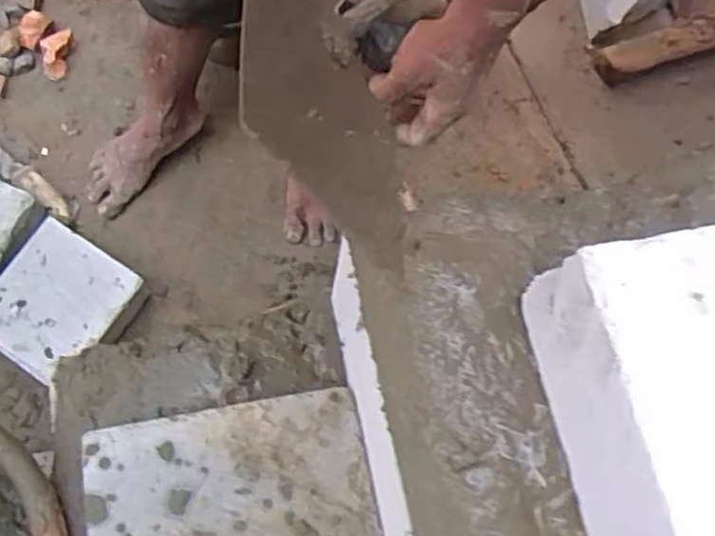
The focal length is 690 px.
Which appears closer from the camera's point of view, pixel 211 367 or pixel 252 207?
pixel 211 367

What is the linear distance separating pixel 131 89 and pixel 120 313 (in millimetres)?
416

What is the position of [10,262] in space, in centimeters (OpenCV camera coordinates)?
(-53.5, -0.8, 100.0)

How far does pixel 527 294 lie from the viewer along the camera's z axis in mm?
344

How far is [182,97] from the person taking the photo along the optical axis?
102.1 cm

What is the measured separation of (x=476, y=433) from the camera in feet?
1.117

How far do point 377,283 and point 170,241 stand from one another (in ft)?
2.617

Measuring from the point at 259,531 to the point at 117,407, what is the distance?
0.171m

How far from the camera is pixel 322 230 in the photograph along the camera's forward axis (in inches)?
45.11

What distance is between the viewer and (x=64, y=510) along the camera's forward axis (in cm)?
52.9

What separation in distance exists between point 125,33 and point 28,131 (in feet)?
0.825

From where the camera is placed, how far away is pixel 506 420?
343mm

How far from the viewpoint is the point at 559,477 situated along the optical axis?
0.338m

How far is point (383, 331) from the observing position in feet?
1.185

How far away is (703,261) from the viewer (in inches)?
11.41

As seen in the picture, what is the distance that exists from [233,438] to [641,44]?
1.163m

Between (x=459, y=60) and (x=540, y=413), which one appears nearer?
(x=540, y=413)

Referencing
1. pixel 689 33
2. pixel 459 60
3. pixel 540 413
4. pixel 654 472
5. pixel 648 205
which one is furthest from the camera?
pixel 689 33

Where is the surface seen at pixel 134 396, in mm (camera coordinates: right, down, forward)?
(-192, 110, 574)

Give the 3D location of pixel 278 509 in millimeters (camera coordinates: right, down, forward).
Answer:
(-58, 170, 491)

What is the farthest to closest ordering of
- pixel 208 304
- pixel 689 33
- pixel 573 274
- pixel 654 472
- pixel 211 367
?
pixel 689 33 → pixel 208 304 → pixel 211 367 → pixel 573 274 → pixel 654 472

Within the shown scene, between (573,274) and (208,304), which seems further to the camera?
(208,304)
